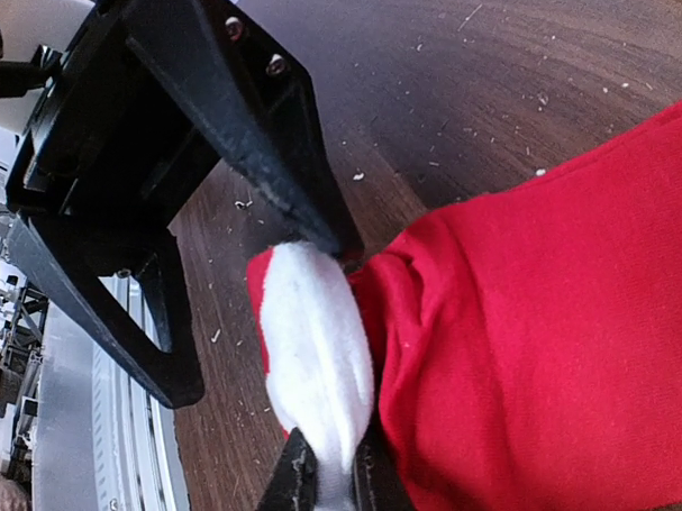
* **side shift to align with the red cloth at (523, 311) (meters):** right by 0.04
* **Wrist-cam up/down from the tool axis toward the red cloth:** up
